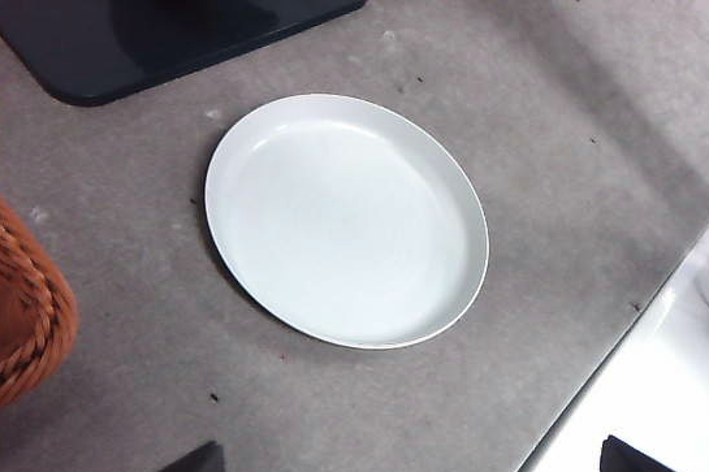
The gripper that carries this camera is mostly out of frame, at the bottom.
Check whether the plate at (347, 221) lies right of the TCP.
No.

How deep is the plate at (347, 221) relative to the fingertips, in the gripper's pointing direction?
I'd say 28.3cm.

